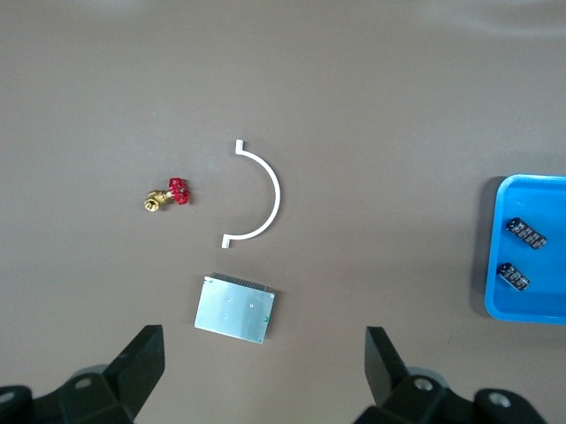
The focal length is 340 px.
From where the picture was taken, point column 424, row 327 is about 64.7 cm away.
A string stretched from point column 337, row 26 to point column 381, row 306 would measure 51.8 cm.
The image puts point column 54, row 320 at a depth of 67.2 cm.
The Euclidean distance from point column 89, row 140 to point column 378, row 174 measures 54.0 cm.
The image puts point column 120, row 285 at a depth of 66.1 cm.
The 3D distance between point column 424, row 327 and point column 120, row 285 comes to 58.8 cm.
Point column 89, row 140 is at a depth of 63.8 cm.
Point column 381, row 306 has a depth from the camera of 64.6 cm.
